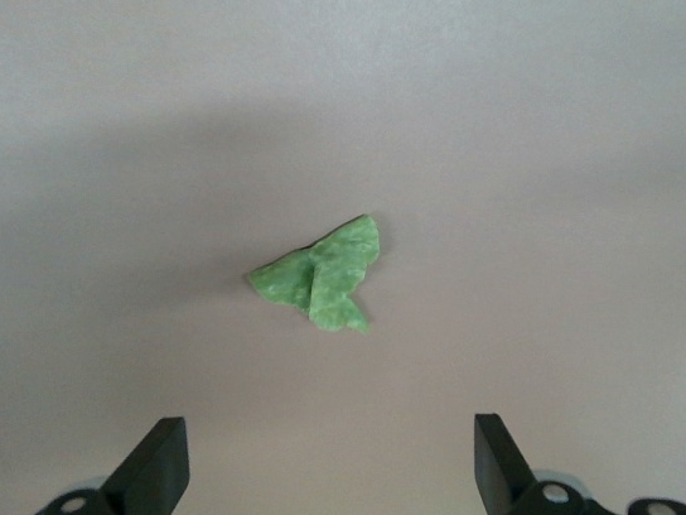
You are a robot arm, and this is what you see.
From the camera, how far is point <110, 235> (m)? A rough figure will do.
Somewhere near 0.41 m.
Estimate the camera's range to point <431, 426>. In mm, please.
Roughly 500 mm.
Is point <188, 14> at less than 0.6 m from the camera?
Yes.
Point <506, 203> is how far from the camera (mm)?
That's 419 mm.
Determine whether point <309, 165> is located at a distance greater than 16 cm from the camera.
Yes.
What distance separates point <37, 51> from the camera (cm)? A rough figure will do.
I'd estimate 35 cm.
